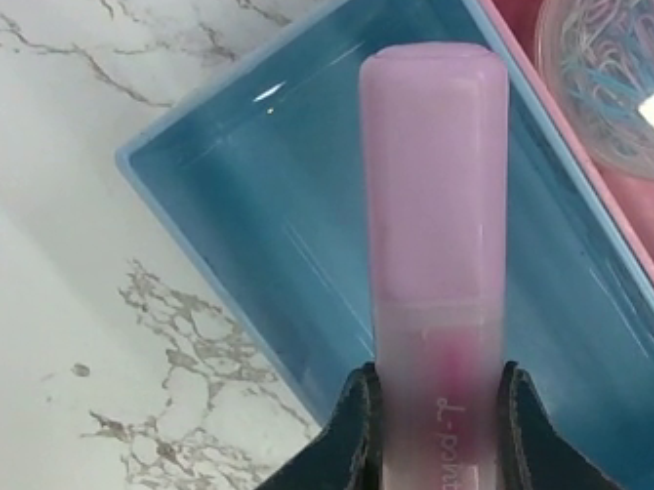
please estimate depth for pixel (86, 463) I'd say 24.3 centimeters.
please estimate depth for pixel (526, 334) I'd say 22.3 centimeters.
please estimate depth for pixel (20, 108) I'd say 22.6 centimeters.
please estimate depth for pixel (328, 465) I'd say 9.6 centimeters.
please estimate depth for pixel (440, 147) I'd say 11.5 centimeters.
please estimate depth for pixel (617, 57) I'd say 17.7 centimeters.
